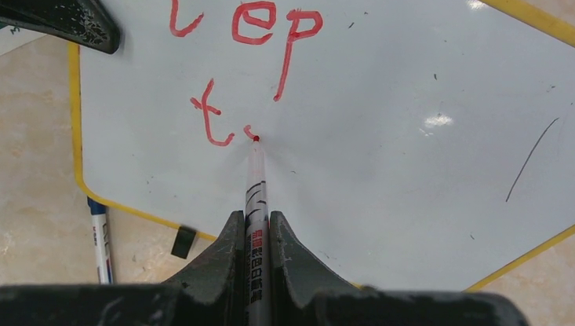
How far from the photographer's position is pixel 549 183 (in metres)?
0.189

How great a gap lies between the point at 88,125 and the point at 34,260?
0.142m

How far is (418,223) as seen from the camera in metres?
0.218

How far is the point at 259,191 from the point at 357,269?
0.463 ft

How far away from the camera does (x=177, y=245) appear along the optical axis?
0.823 ft

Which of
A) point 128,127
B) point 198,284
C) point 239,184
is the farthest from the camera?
point 239,184

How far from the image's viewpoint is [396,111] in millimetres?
170

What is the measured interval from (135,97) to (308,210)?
124 mm

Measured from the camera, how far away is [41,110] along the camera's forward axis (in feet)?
0.851

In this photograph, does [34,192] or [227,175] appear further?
[34,192]

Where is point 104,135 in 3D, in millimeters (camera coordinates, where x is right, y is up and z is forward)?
(-109, 16, 197)

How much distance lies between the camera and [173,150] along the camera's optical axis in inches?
7.87

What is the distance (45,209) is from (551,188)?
344 millimetres

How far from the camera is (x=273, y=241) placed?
105 millimetres

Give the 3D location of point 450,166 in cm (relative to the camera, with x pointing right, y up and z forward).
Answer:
(8.8, -0.2, 18.7)

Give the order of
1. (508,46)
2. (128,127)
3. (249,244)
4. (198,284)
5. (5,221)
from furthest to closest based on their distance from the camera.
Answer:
(5,221)
(128,127)
(508,46)
(249,244)
(198,284)

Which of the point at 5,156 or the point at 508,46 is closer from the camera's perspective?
the point at 508,46

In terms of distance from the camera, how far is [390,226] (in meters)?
0.223

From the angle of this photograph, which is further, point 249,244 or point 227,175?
point 227,175

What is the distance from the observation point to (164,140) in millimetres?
196

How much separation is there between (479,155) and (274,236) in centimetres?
12.9

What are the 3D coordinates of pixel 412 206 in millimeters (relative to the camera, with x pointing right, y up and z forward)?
(75, -27, 209)

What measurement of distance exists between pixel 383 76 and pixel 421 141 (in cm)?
4.3
